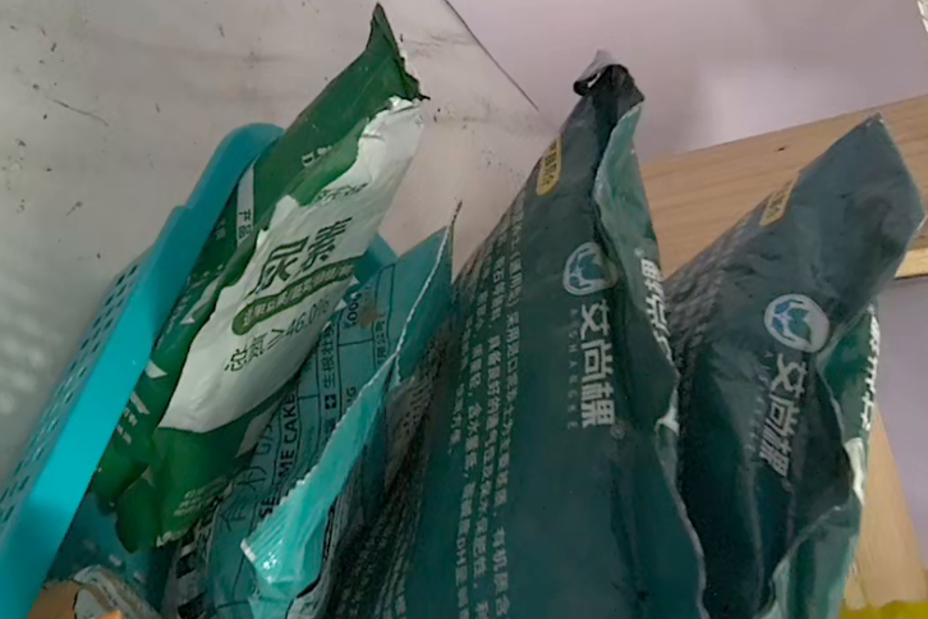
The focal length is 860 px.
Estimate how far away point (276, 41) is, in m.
0.518
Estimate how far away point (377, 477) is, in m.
0.317
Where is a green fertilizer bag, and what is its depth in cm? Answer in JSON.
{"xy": [312, 201], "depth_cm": 24.3}
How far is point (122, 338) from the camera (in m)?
0.274
